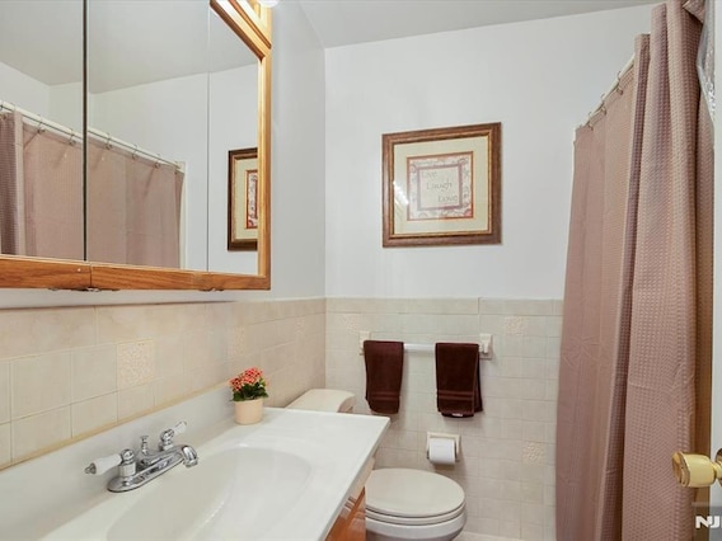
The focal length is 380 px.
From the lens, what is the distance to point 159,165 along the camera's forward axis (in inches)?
36.8

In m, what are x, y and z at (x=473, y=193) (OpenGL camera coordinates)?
(0.56, 0.38, -1.85)

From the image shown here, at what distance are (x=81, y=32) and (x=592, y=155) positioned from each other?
1.60 m

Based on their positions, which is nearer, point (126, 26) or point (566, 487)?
point (126, 26)

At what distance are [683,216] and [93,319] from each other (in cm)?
124

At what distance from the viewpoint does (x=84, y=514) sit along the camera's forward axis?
67 cm

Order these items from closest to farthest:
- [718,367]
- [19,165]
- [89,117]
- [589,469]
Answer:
[718,367] → [19,165] → [89,117] → [589,469]

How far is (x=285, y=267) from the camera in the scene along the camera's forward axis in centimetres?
157

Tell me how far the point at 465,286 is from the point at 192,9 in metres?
1.51

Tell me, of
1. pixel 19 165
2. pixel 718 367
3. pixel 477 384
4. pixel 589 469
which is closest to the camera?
pixel 718 367

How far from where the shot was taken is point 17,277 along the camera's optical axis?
1.90ft

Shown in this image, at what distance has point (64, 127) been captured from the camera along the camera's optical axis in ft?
2.34

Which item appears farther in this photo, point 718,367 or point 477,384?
point 477,384

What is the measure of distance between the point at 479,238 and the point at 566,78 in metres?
0.85

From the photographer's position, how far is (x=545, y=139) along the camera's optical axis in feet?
5.84

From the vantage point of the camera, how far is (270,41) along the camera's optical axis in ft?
4.53

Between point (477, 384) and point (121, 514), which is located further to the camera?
point (477, 384)

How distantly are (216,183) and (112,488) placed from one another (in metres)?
0.80

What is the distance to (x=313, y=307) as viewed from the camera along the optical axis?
1845mm

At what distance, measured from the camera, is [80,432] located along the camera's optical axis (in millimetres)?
739

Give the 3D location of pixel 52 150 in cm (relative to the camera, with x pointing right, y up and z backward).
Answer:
(-56, 22, -69)

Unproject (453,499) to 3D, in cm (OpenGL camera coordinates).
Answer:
(36, -90, -147)

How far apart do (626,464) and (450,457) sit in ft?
3.07
